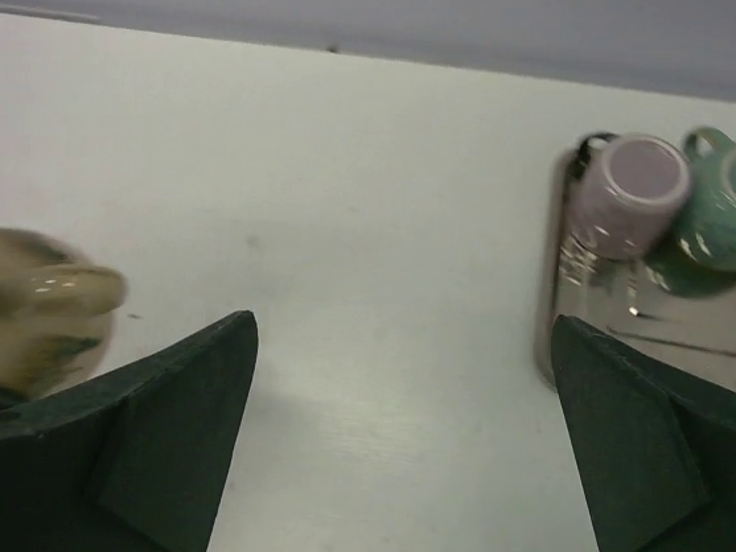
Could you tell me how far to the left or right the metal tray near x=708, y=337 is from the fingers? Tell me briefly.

About 26.7 cm right.

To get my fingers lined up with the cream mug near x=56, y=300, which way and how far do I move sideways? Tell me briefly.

Just about 16.2 cm left.

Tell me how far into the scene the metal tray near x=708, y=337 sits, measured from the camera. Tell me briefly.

Depth: 46.2 cm.

